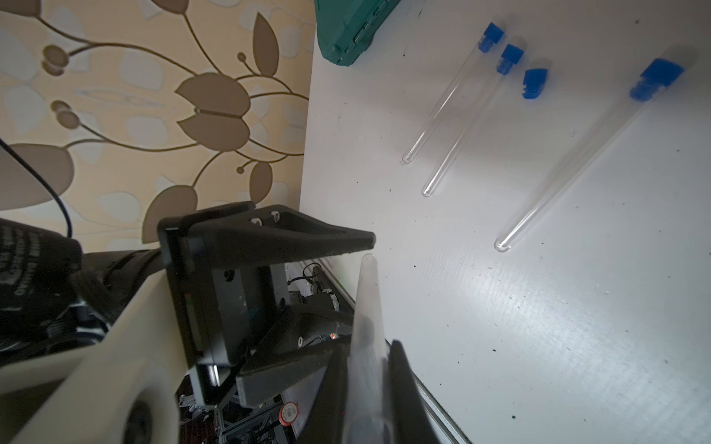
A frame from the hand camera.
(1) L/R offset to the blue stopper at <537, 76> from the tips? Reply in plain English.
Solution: Taken left-right from the claw, the blue stopper at <537, 76> is located 0.144m right.
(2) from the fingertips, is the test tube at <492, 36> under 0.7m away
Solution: Yes.
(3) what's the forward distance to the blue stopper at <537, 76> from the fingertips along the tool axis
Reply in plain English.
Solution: Projected onto the approach axis, the distance from the fingertips to the blue stopper at <537, 76> comes to 0.173m.
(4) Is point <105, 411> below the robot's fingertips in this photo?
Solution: Yes.
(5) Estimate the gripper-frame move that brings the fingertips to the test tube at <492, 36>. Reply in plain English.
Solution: The hand-frame displacement from the fingertips to the test tube at <492, 36> is 0.121m right, 0.126m up and 0.219m forward.
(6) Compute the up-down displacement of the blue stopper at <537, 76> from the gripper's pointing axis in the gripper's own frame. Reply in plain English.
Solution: The end-effector-frame vertical offset from the gripper line to the blue stopper at <537, 76> comes out to 0.093m up.
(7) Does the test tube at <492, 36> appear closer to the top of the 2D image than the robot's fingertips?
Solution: Yes.
